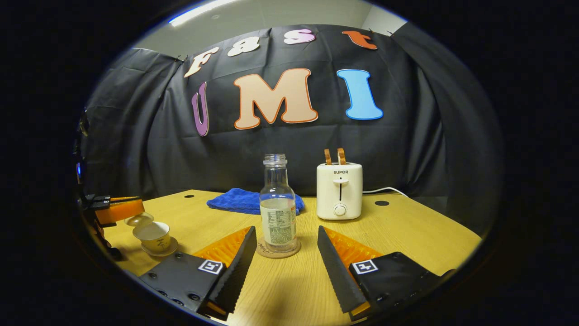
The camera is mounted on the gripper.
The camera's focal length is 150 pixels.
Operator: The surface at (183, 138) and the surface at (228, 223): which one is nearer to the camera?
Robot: surface at (228, 223)
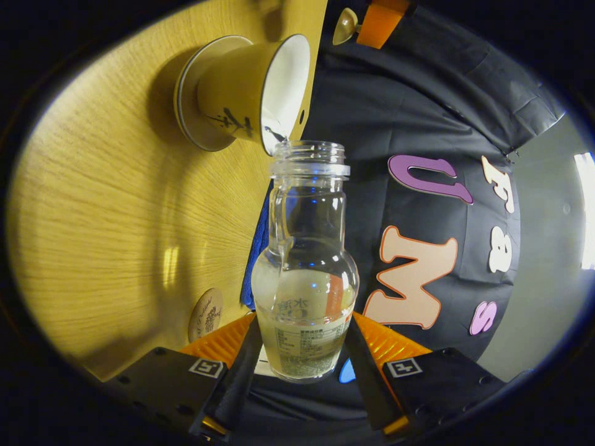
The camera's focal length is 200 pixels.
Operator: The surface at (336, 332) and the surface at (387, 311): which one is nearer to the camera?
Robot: surface at (336, 332)
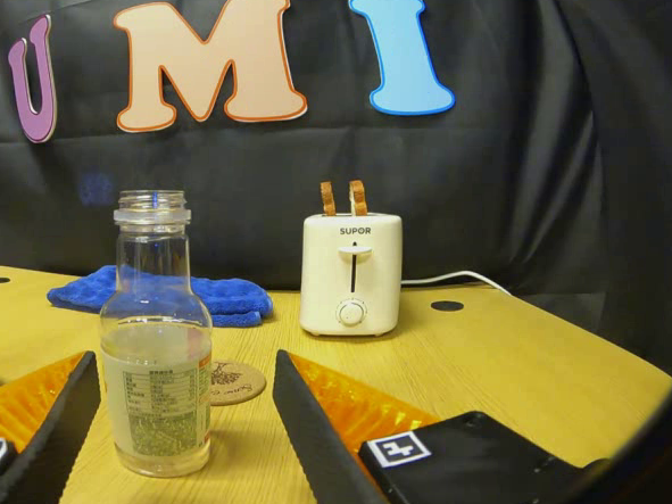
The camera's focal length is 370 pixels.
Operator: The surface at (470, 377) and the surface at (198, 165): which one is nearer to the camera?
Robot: surface at (470, 377)
